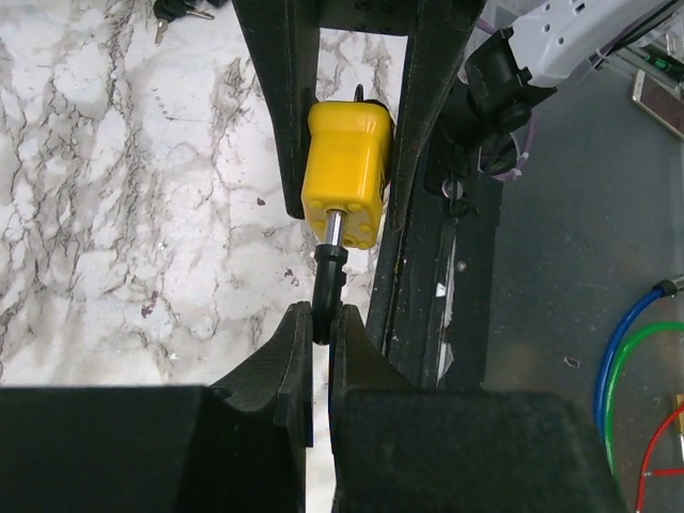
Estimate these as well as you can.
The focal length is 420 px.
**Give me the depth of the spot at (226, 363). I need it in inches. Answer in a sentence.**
Its depth is about 15.1 inches.

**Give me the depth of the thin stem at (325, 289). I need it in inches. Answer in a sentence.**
Its depth is about 5.1 inches.

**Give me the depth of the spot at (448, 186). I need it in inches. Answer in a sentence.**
Its depth is about 20.5 inches.

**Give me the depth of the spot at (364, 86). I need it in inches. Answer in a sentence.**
Its depth is about 20.4 inches.

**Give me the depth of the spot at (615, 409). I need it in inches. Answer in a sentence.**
Its depth is about 21.3 inches.

